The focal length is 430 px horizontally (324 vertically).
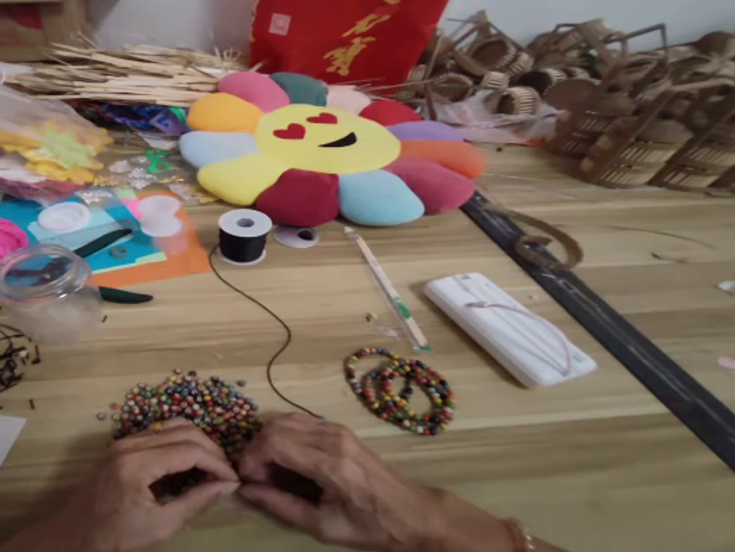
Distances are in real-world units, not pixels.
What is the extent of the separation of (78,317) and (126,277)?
92mm

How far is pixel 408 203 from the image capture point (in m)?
0.618

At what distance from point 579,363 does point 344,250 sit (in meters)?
0.252

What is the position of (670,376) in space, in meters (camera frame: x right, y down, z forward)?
(0.259, 0.114, 0.548)

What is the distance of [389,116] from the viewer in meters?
0.782

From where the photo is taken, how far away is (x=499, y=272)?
0.598m

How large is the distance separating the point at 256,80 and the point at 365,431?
704mm

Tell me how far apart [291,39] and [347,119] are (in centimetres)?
22.4

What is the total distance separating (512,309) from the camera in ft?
1.659

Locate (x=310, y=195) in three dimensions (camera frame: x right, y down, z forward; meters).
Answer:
(-0.070, -0.140, 0.583)

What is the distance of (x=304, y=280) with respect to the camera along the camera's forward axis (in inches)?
20.09

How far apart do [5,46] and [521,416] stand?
96.3cm

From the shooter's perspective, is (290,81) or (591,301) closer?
(591,301)

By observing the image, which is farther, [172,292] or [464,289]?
[464,289]

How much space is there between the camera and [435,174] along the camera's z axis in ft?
2.210

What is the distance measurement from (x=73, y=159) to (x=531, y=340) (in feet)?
1.975

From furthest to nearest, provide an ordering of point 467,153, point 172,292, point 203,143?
point 467,153, point 203,143, point 172,292

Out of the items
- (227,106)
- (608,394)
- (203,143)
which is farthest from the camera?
(227,106)

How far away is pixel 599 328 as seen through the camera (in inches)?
22.60

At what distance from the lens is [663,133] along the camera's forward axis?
30.21 inches

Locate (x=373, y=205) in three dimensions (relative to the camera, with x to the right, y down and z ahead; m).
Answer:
(0.008, -0.121, 0.598)

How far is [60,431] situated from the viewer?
0.318 meters

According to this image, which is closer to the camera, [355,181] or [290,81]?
[355,181]
